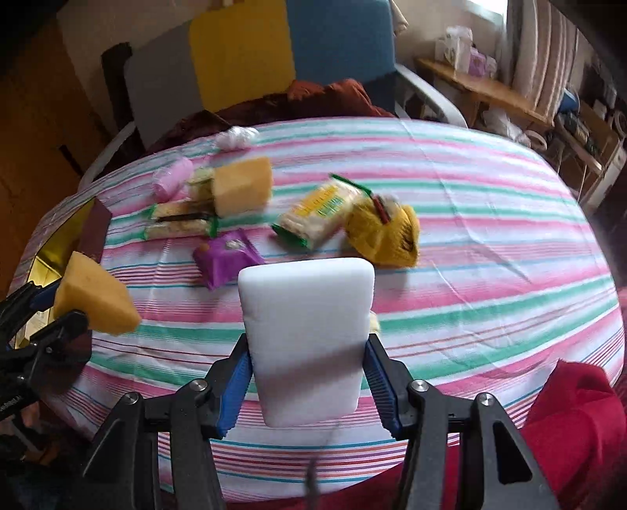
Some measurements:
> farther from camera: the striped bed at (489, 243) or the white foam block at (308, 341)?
The striped bed
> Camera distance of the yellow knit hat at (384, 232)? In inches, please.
Approx. 7.9 in
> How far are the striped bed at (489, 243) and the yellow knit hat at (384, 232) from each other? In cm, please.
Approx. 15.2 cm
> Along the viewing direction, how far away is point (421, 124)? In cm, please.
Approx. 35.7 cm
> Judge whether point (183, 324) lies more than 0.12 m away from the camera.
Yes
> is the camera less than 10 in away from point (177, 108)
No
